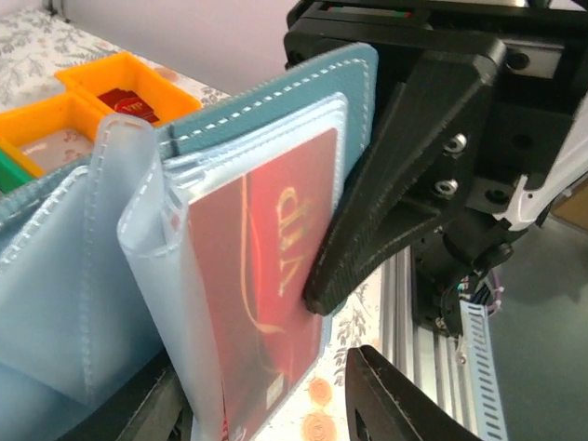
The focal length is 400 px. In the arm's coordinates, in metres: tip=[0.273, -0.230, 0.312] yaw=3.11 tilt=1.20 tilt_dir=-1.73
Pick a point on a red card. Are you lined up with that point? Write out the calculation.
Red card: at (268, 270)
Going straight down, the gripper lands at: (254, 389)
Error right in the picture ≈ -0.006 m (as if seen from straight overhead; perspective puts the point's pixel right of the landing spot)
Error up in the picture ≈ 0.017 m
Picture right, in the arm's axes = (cos(yaw), sin(yaw)) = (cos(3.11), sin(3.11)) = (-1.000, 0.032)
Picture up, in the arm's axes = (-sin(yaw), cos(yaw)) = (-0.032, -1.000)
Move = error right · picture right + error up · picture up = -0.006 · (-1.000, 0.032) + 0.017 · (-0.032, -1.000) = (0.005, -0.017) m
Target = tip + move = (0.273, -0.230) + (0.005, -0.017) = (0.278, -0.247) m
Distance to move = √(0.005² + (-0.017)²) = 0.018 m
Lined up (within 0.02 m)? 0.018 < 0.02, so yes
